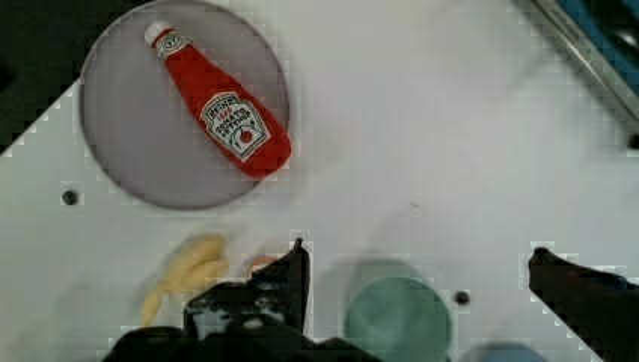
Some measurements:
What distance separates point (207, 145) from the camera?

Roughly 20.9 in.

How far off is point (285, 308) from whoever took this picture?

Roughly 4.3 in.

Would you say point (446, 178) sits under 39 in away from the camera?

Yes.

I want to know how far point (483, 294) is from the camera.

Roughly 21.5 in.

Report the point-to-point distance between point (483, 294) and point (446, 178).

Roughly 5.6 in.

Estimate the camera's range to point (121, 89).

Roughly 20.7 in.

